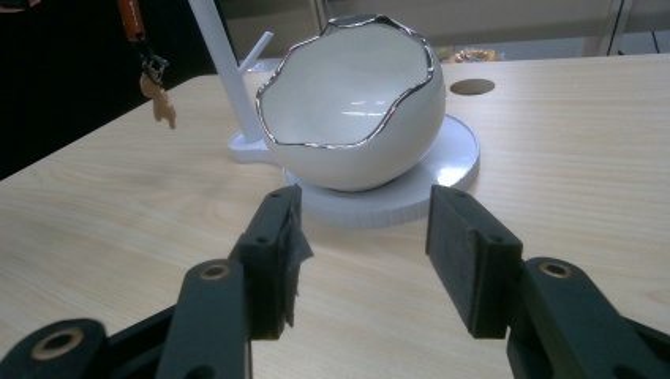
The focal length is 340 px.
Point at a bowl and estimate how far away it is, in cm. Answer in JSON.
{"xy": [350, 98], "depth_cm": 29.2}
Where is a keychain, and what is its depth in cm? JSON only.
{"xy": [154, 65], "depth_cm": 30.7}
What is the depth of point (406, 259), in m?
0.216
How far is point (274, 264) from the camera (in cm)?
7.4
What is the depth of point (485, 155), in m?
0.289
